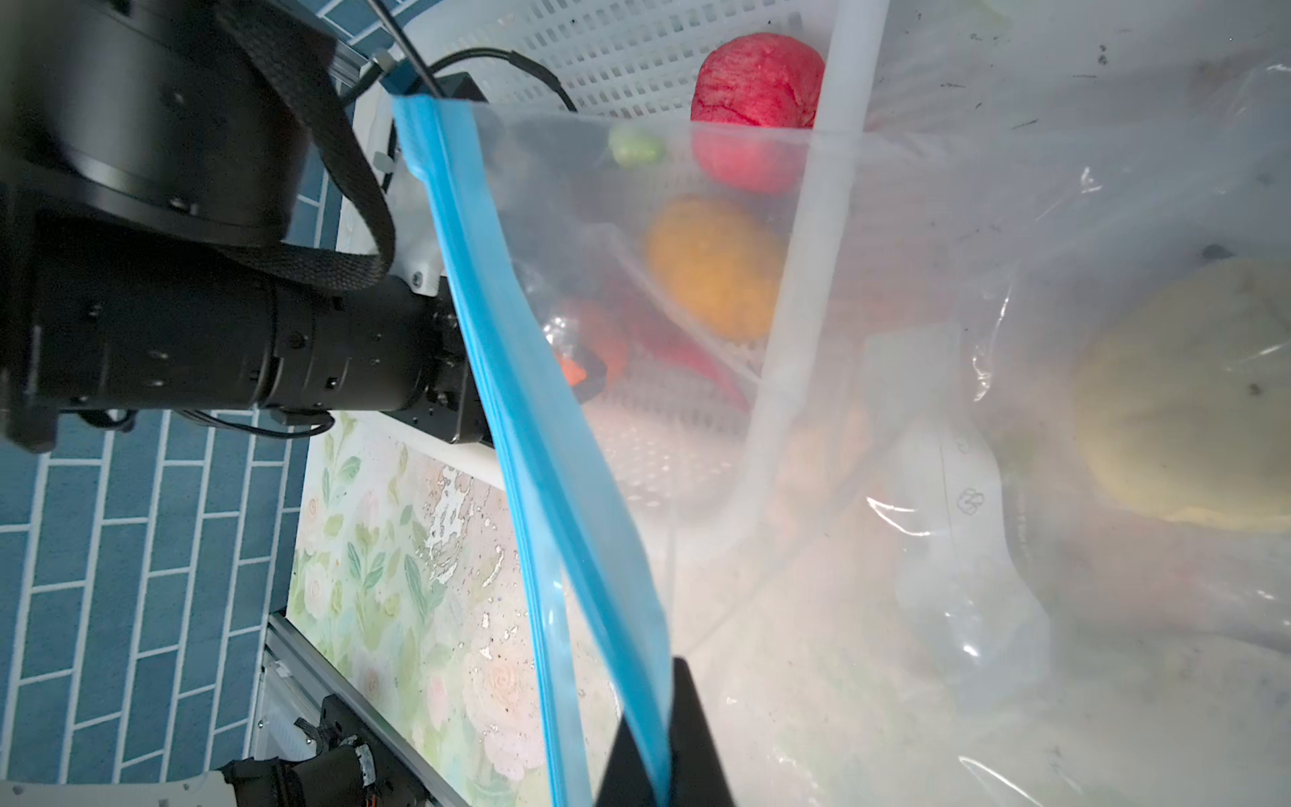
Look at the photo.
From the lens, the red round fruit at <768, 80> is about 21 centimeters away.
